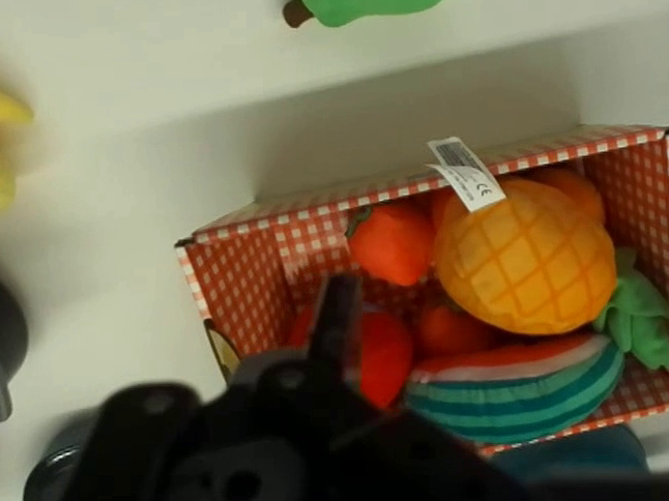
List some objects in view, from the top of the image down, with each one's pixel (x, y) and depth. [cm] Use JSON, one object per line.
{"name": "pineapple plush toy", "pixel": [529, 262], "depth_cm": 37.4}
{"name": "watermelon plush toy", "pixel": [511, 393], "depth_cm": 42.4}

